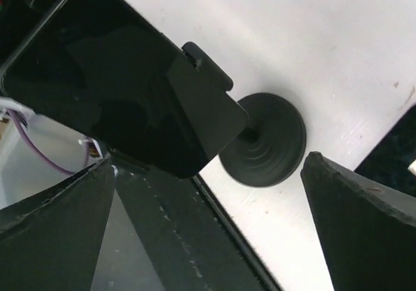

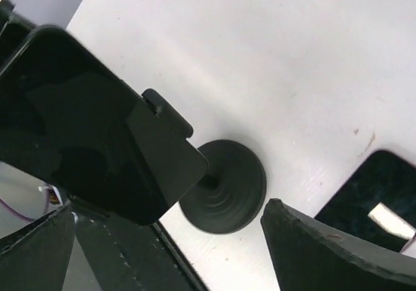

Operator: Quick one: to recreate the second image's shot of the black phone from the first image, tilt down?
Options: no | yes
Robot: no
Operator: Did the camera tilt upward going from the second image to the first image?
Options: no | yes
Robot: no
